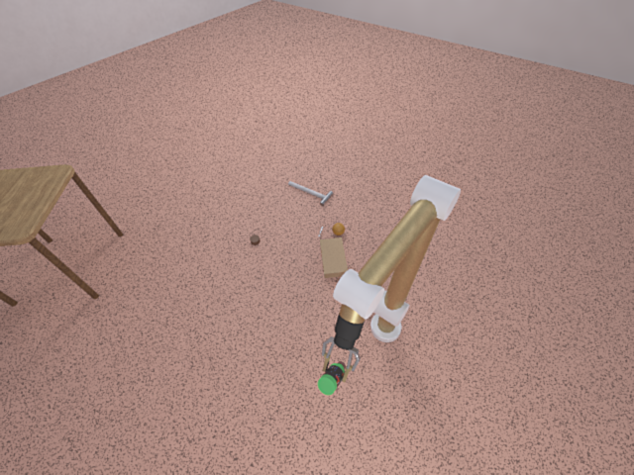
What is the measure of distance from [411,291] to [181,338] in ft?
3.36

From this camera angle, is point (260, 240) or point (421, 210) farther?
point (260, 240)

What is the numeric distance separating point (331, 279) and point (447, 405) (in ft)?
2.22

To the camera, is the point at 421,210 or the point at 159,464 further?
the point at 159,464

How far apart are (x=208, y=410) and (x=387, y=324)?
2.432 feet

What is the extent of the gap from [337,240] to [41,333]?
138.5 cm

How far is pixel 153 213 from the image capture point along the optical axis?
6.162 ft

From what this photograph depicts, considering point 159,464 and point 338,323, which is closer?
point 338,323

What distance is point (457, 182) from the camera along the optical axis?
6.340ft

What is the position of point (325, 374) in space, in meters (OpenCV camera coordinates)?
(0.024, 0.383, 0.915)

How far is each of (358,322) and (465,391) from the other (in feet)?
2.14

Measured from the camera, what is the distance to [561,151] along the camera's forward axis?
81.55 inches

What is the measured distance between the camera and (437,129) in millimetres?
2288

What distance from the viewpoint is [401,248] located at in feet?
2.86

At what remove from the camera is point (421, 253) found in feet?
3.34

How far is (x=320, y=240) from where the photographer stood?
164.8cm

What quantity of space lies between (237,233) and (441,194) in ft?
3.82

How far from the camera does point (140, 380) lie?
4.224ft

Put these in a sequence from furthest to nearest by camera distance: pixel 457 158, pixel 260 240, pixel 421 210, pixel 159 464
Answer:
pixel 457 158 > pixel 260 240 > pixel 159 464 > pixel 421 210

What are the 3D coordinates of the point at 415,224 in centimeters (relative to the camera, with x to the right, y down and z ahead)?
(26.5, -3.6, 87.9)

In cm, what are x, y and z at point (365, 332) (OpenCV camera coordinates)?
(20.1, 39.7, 137.4)

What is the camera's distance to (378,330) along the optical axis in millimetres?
1340

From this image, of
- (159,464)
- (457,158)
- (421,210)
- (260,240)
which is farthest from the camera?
(457,158)
